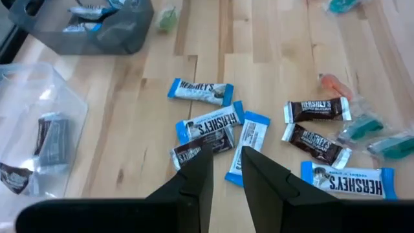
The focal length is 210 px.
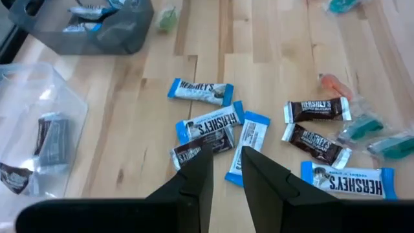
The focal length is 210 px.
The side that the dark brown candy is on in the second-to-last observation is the right.
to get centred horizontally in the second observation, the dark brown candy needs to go left.
